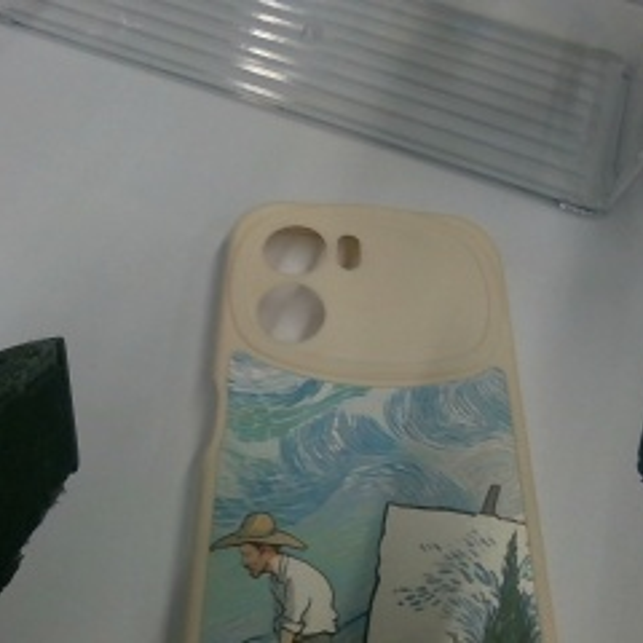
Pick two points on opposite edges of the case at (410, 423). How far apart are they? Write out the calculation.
Actual size ≈ 7.8 cm
Edges: (215, 423), (523, 423)
Apparent size = 523 - 215 = 308 px
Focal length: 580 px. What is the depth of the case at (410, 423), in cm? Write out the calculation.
Distance = focal length * actual size / apparent size = 580 * 7.8 / 308 = 14.7 cm
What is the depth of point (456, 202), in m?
0.199
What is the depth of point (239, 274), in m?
0.166
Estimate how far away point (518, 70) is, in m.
0.234
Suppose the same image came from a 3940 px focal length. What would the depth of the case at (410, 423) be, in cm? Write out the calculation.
Distance = focal length * actual size / apparent size = 3940 * 7.8 / 308 = 99.8 cm
